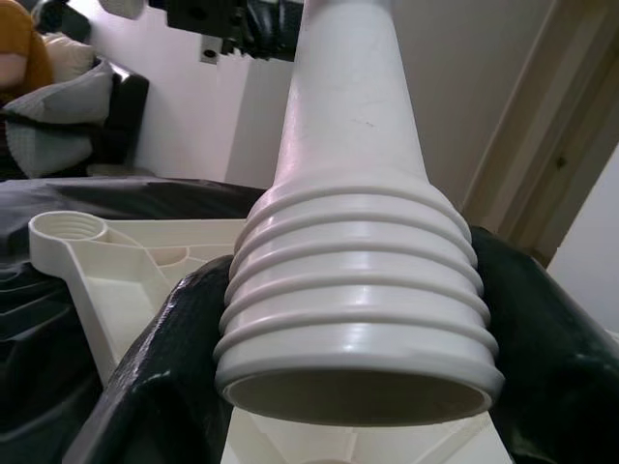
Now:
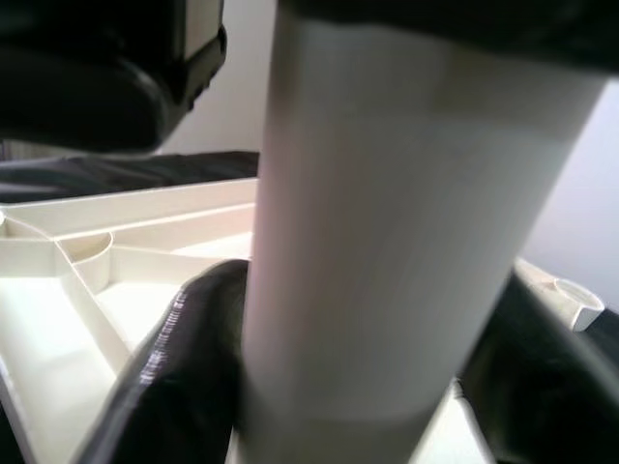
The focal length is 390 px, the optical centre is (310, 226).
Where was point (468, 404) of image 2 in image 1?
on the gripper
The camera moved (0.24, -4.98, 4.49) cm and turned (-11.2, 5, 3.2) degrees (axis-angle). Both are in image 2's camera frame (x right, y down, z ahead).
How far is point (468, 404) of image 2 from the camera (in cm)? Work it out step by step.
Same point in image 1: it moves with the camera, so can't triangulate
Estimated depth ≈ 6.7 cm
